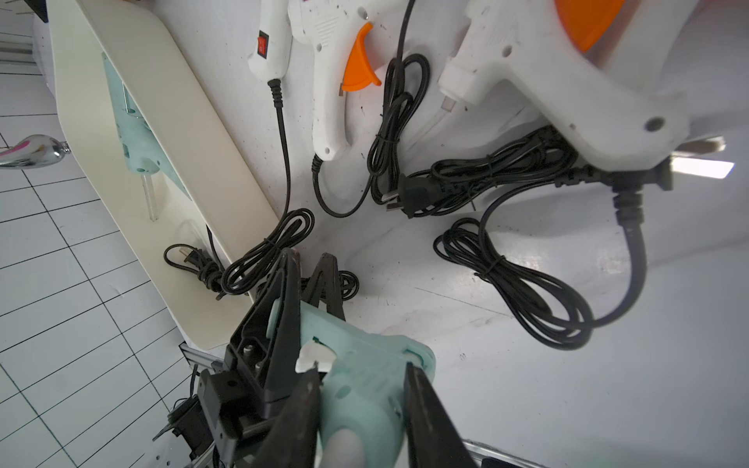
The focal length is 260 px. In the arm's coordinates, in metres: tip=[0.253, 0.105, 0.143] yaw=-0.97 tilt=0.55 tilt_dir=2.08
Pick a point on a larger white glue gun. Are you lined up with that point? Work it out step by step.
Larger white glue gun: at (329, 25)
Where the gripper would land: (449, 256)
Gap right in the picture ~ -0.094 m
Gap up in the picture ~ 0.131 m
Picture right, in the arm's axes = (cos(yaw), sin(yaw)) = (cos(-0.97), sin(-0.97)) = (0.565, -0.825)
Picture up, in the arm's axes = (-sin(yaw), cos(yaw)) = (0.825, 0.565)
Move = gap right * picture right + gap up * picture up = -0.094 * (0.565, -0.825) + 0.131 * (0.825, 0.565) = (0.055, 0.152) m
Goal = tip + move = (0.253, 0.105) + (0.055, 0.152) = (0.308, 0.257) m
Distance to move = sqrt(0.055**2 + 0.152**2) = 0.162 m
Lined up (within 0.02 m)? 0.162 >= 0.02, so no
